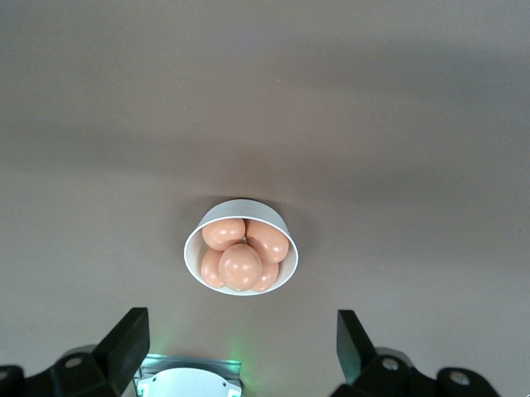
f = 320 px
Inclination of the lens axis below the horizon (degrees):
54 degrees
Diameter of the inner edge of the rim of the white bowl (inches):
4.4 inches
